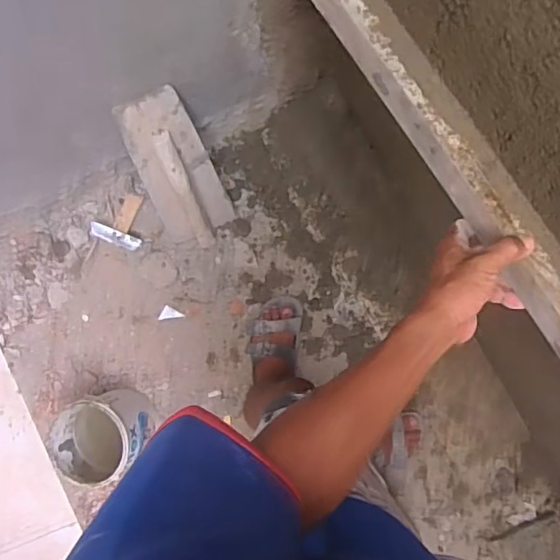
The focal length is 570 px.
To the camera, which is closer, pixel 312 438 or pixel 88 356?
pixel 312 438

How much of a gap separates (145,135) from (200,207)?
23.0 centimetres

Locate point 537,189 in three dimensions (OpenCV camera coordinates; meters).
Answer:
(0.259, -0.090, 0.606)

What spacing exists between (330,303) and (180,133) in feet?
1.65

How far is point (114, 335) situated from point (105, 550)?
3.723 feet

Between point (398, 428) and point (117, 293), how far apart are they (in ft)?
2.31

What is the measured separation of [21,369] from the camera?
1316 millimetres

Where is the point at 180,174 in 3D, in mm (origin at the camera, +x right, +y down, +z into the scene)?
(-186, -191, 1057)

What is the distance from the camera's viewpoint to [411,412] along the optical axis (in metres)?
1.26

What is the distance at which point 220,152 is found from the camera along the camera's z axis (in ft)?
4.27

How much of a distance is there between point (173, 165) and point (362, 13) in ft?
1.74

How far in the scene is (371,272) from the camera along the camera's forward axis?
125.6 centimetres

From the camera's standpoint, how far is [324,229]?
127.0 cm

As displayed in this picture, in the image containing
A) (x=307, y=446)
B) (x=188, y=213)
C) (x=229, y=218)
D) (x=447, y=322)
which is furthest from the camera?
(x=229, y=218)

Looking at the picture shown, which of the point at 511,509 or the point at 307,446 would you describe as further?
the point at 511,509

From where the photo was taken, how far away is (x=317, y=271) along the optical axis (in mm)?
1295

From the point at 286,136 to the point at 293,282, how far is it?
316 mm

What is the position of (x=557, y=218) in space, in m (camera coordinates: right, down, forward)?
(0.276, -0.059, 0.597)

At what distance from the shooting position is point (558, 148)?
0.53 m

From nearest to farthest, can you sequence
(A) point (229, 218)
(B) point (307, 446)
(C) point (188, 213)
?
(B) point (307, 446)
(C) point (188, 213)
(A) point (229, 218)

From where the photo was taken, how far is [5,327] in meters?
1.34

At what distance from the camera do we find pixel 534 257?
1.758ft

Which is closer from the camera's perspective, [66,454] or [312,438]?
[312,438]
